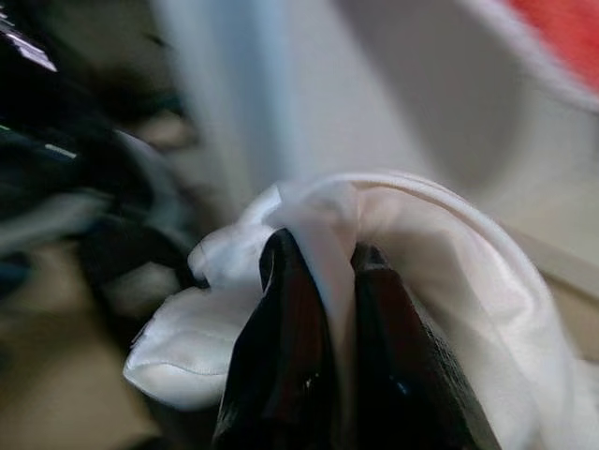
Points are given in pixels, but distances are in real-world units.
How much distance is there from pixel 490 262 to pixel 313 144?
0.19 m

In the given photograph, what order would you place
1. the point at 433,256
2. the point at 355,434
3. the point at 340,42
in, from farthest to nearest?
the point at 340,42, the point at 433,256, the point at 355,434

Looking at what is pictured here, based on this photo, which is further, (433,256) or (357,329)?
(433,256)

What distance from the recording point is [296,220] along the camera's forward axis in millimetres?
84

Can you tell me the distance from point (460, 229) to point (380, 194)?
0.077 feet

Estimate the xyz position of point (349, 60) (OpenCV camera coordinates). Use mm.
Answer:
(35, -108, 253)

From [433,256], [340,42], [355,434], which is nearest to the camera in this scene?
[355,434]

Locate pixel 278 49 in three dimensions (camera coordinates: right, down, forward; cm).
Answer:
(-1.3, -11.0, 24.0)

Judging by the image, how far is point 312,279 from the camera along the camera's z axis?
7.0cm

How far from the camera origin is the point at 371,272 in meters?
0.07

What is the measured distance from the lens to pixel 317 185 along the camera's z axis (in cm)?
10.2

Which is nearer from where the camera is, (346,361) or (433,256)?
(346,361)

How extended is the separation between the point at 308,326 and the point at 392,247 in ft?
0.16

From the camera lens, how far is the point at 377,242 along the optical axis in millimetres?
102

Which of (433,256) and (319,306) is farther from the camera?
(433,256)

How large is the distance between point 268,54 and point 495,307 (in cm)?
21.8

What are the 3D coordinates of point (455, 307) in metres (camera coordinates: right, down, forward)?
(0.039, 0.022, 0.091)

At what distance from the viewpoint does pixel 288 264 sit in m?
0.07

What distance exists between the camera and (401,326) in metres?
0.06

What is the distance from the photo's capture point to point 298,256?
0.244 feet

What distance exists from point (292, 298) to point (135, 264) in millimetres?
429

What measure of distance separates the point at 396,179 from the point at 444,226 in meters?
0.02

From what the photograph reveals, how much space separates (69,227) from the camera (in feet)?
1.44
